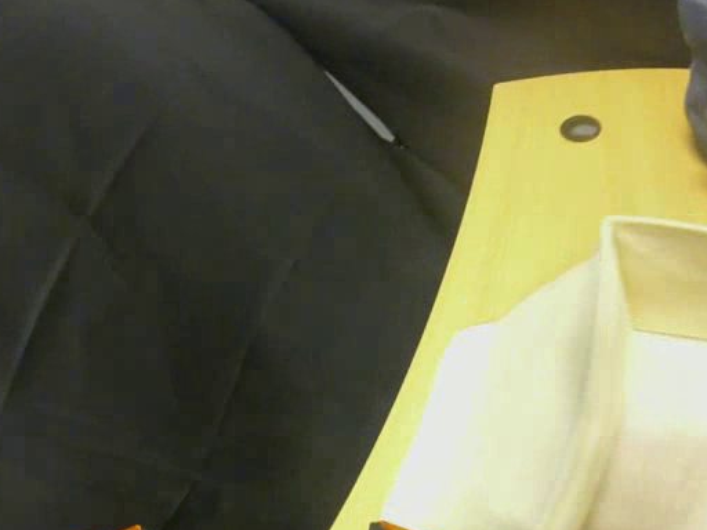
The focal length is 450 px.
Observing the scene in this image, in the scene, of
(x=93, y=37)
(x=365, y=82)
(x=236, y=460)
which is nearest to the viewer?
(x=93, y=37)

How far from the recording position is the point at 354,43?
0.745 meters

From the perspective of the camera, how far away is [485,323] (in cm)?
45.3

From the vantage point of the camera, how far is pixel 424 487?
0.380m

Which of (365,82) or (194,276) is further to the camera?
(365,82)

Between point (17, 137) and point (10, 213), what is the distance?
0.131 m

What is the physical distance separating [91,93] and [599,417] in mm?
732

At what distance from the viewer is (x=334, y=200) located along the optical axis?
82.9 centimetres

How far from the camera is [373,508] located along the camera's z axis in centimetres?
39.7

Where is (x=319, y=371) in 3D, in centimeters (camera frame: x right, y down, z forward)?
(-6.0, 22.4, 80.9)

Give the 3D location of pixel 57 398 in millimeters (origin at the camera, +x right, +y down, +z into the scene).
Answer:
(-405, 198, 501)

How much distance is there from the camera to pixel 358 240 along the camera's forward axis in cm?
86.4

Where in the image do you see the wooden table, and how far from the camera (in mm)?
[536, 199], 502 mm

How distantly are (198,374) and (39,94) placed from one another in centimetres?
56.4

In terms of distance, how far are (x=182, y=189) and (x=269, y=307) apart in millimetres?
264

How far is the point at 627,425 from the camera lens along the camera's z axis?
278mm

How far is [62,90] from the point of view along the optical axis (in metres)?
0.527

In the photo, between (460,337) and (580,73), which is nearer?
(460,337)

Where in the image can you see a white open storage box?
(688, 420)
